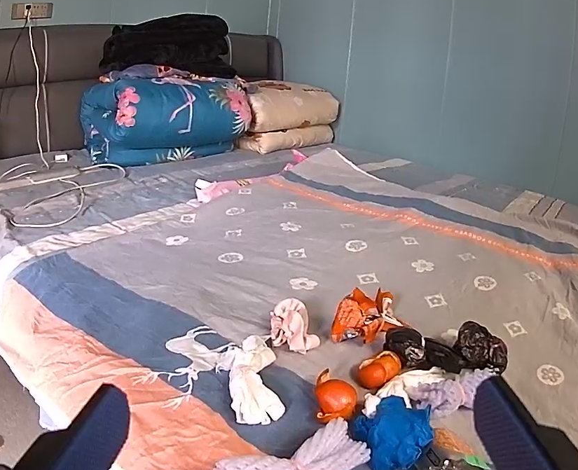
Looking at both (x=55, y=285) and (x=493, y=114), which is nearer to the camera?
(x=55, y=285)

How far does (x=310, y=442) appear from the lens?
0.356 meters

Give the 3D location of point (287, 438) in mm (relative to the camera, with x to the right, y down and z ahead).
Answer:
(-2, 207, 405)

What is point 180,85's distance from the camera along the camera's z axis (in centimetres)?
159.6

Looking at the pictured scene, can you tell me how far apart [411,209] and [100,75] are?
1.474 m

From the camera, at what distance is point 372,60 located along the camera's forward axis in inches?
85.21

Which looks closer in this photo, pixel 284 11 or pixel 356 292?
pixel 356 292

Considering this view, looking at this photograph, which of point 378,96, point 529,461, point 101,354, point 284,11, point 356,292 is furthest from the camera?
point 284,11

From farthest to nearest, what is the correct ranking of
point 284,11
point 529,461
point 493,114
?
point 284,11
point 493,114
point 529,461

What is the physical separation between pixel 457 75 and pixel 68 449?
212.0cm

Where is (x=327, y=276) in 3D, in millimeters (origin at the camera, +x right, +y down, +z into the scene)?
(70, 75, 784)

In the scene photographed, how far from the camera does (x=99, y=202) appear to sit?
117.4 cm

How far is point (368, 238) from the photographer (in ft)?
3.063

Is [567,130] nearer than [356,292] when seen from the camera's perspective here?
No

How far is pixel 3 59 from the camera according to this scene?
1.473 m

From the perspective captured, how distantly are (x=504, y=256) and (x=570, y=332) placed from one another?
29.1cm

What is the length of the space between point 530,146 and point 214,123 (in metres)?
1.359

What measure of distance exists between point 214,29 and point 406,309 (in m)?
1.539

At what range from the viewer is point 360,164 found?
1.896m

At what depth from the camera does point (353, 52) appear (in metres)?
2.236

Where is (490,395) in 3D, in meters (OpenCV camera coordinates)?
(0.053, 0.041, 0.098)

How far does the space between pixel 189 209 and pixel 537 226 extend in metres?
0.923

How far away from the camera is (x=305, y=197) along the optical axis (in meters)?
1.148
